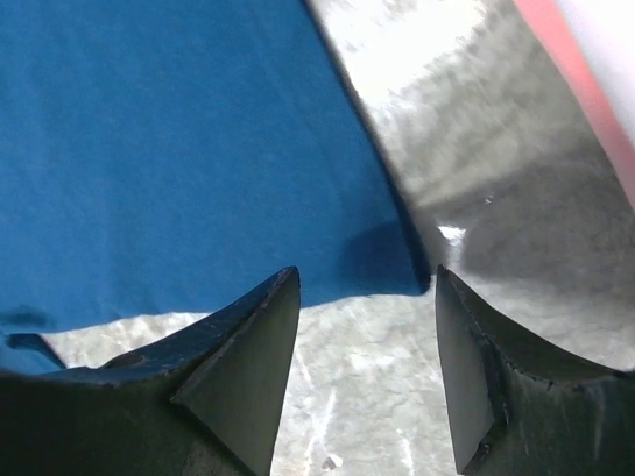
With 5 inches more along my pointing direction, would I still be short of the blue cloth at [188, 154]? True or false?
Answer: false
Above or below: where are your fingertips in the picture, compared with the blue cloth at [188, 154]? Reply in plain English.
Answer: The fingertips appear below the blue cloth at [188, 154] in the picture.
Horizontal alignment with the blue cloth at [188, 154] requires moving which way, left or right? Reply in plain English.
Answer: To line up with the blue cloth at [188, 154], the gripper must shift left.
